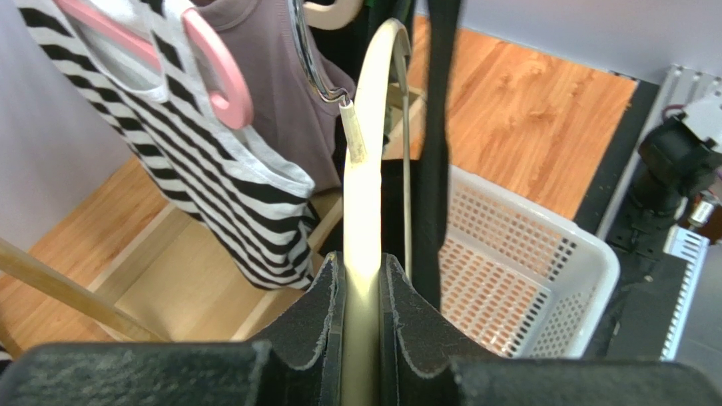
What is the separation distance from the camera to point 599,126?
2.349 ft

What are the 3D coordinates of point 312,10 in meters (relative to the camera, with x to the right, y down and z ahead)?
(-0.036, -0.143, 0.324)

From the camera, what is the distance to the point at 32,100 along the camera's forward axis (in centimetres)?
61.4

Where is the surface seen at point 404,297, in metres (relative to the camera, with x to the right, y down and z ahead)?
(0.010, 0.022, 0.101)

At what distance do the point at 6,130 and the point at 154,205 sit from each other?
0.710ft

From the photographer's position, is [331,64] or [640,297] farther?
[640,297]

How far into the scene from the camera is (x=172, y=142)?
42.4 cm

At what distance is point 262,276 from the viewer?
509 mm

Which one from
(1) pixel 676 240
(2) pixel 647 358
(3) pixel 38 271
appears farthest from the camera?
(1) pixel 676 240

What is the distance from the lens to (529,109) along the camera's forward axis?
2.466 ft

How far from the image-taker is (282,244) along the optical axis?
402 mm

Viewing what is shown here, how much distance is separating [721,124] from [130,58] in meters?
0.602

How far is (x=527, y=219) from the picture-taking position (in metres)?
0.533

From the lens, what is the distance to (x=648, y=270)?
565mm

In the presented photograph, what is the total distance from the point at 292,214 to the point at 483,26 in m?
0.717

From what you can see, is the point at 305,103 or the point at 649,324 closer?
the point at 305,103

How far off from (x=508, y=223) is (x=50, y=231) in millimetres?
721

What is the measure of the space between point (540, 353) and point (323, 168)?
339 millimetres

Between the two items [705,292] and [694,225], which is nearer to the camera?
[705,292]

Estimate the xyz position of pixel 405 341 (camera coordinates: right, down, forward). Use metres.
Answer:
(0.008, 0.025, 0.076)

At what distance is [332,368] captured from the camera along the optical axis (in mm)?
81

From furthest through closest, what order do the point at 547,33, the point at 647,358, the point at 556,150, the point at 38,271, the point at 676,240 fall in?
1. the point at 547,33
2. the point at 556,150
3. the point at 676,240
4. the point at 647,358
5. the point at 38,271

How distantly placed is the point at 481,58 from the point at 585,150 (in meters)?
0.271
